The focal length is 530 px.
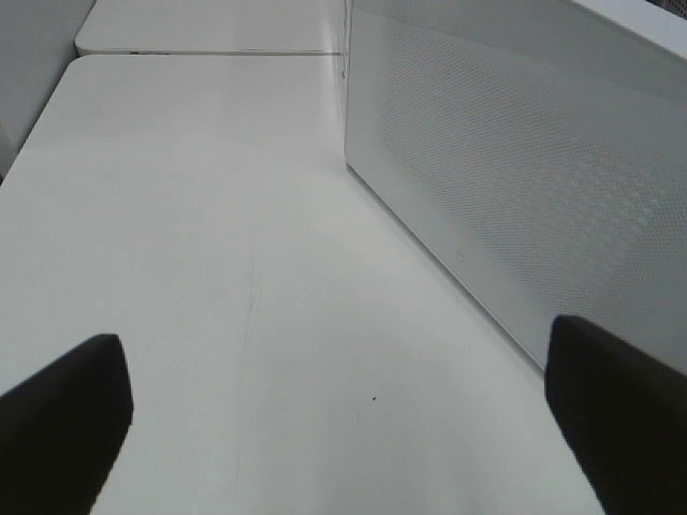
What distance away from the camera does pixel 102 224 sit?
1.620 ft

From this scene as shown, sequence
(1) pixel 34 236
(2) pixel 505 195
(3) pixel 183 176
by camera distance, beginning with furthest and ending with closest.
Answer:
(3) pixel 183 176, (1) pixel 34 236, (2) pixel 505 195

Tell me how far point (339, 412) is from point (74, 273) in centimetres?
25.7

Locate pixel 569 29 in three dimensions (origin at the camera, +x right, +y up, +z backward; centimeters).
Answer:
(11.5, 10.4, -27.1)

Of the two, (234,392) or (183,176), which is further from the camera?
(183,176)

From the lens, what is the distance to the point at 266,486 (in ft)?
1.110

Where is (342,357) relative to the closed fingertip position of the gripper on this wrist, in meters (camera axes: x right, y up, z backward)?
(0.001, -0.062, -0.281)

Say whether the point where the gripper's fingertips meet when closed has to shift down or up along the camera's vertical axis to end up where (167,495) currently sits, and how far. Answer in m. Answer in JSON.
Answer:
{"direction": "down", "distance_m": 0.131}

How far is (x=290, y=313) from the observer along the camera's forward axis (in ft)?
1.407

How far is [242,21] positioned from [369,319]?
54.0cm

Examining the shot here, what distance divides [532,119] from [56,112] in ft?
1.772

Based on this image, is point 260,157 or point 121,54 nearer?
point 260,157

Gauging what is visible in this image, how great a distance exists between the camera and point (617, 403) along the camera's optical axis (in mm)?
95

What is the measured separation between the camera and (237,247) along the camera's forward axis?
47.8 centimetres

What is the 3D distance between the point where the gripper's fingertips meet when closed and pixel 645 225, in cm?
22.2

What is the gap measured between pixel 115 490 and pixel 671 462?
342 mm

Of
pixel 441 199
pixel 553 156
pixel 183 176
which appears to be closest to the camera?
pixel 553 156

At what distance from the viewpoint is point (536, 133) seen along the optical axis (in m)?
0.315

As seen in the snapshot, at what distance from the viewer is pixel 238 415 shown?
14.56 inches

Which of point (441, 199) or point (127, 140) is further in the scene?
point (127, 140)

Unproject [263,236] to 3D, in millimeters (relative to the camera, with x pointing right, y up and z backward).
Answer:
(-72, -2, -487)

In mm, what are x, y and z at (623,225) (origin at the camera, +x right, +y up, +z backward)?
(151, 4, -287)

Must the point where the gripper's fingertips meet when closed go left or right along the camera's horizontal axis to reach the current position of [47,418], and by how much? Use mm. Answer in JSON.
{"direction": "left", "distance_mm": 49}

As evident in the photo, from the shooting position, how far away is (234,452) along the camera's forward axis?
353 mm

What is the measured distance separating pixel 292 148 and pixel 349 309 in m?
0.220

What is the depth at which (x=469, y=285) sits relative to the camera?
43.9 cm

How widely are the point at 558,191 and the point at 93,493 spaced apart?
0.287 metres
